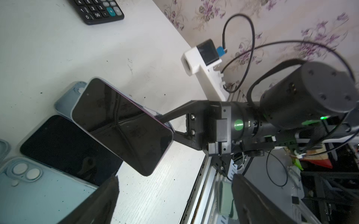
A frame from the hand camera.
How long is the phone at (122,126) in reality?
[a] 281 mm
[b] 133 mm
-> [b] 133 mm
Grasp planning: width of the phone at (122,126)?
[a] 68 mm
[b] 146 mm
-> [a] 68 mm
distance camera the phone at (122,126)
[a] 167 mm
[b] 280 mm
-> [a] 167 mm
